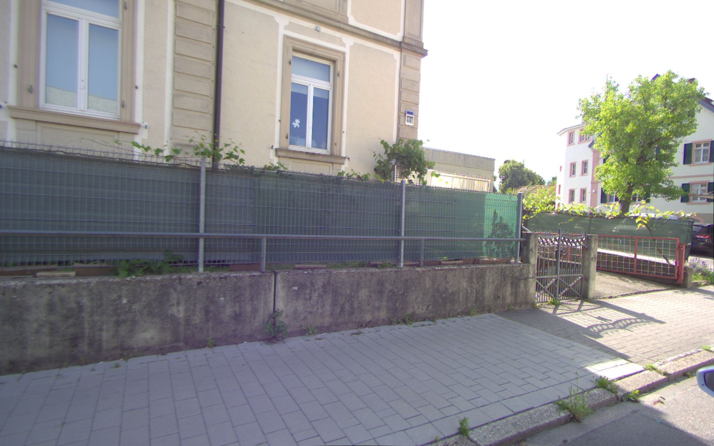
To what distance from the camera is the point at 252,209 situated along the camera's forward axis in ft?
13.3

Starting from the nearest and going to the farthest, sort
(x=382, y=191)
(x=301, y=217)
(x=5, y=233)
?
(x=5, y=233) → (x=301, y=217) → (x=382, y=191)

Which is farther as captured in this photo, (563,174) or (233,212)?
(563,174)

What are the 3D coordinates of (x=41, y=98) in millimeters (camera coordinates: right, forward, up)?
(-4662, 5366, 1797)

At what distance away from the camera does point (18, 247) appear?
121 inches

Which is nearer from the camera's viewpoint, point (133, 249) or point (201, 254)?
point (133, 249)

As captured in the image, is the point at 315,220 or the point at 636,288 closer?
the point at 315,220

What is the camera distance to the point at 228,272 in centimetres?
373

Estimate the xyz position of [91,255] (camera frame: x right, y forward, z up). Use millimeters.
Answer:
(-2448, 3344, -264)

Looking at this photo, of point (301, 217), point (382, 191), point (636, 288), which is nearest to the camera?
point (301, 217)

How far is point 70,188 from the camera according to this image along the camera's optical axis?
3236mm

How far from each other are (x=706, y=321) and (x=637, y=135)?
2412 cm

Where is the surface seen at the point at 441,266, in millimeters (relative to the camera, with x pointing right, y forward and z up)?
(1166, 5186, -551)

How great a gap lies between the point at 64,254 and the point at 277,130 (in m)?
4.79

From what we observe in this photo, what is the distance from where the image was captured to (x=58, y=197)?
322 cm

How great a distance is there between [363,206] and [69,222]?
120 inches

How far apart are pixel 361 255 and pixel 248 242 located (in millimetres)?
1481

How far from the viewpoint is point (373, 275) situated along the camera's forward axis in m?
4.59

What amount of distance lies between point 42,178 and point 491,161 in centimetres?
3025

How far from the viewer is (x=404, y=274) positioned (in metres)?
4.86

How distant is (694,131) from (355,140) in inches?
1424

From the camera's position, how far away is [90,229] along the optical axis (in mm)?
3230

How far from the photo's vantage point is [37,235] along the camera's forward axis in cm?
313
